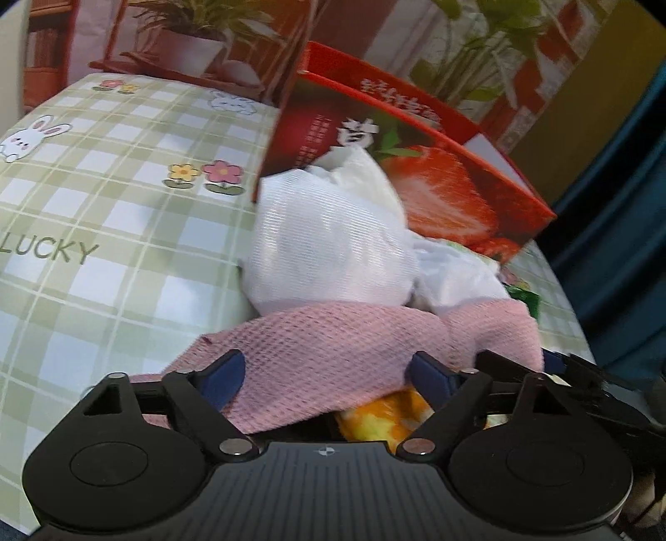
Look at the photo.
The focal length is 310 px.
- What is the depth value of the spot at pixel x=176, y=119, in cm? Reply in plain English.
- The estimated depth of the spot at pixel x=176, y=119 from the camera is 30.2 cm.
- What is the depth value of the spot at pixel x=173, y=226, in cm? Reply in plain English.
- The estimated depth of the spot at pixel x=173, y=226 from the camera is 21.1 cm.
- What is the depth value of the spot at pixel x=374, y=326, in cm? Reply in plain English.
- The estimated depth of the spot at pixel x=374, y=326 from the camera is 14.8 cm.
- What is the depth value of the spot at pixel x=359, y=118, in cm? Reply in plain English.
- The estimated depth of the spot at pixel x=359, y=118 from the camera is 20.5 cm.
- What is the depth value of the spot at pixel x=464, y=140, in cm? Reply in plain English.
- The estimated depth of the spot at pixel x=464, y=140 from the camera is 42.1 cm.
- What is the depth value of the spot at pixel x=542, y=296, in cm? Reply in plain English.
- The estimated depth of the spot at pixel x=542, y=296 from the camera is 40.8 cm.
